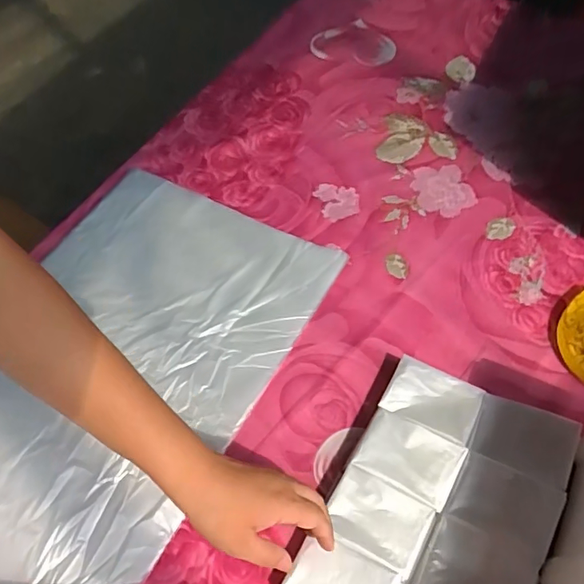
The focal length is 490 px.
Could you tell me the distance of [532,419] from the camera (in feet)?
1.452

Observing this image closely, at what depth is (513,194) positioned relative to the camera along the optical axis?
62.9cm

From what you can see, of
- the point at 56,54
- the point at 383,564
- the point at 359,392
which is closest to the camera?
the point at 383,564

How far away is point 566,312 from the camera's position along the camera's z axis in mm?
535

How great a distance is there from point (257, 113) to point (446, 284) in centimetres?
35.5

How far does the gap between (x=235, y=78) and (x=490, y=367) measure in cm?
51.9

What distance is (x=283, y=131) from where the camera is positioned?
696 mm

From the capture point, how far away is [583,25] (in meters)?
0.809

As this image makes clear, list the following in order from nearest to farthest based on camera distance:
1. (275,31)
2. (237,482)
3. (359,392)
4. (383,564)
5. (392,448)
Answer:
1. (237,482)
2. (383,564)
3. (392,448)
4. (359,392)
5. (275,31)

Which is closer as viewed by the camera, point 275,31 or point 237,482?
point 237,482

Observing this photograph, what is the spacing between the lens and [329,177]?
2.128ft

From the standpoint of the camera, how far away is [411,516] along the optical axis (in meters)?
0.402

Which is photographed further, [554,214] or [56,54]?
[56,54]

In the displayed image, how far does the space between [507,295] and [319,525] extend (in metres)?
0.344

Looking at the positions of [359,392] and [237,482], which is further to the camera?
[359,392]

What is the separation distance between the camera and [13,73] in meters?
1.425

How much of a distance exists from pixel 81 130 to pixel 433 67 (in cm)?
109.3

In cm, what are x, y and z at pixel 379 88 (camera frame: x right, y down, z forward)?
(12.0, -27.6, 72.8)

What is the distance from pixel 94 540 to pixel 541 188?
635mm

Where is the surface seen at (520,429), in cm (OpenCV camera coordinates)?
(20.7, 12.6, 44.0)

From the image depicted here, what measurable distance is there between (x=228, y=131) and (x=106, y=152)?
94.3 cm

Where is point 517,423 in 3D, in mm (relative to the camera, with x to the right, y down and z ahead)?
(206, 121, 444)

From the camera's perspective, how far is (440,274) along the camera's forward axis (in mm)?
571
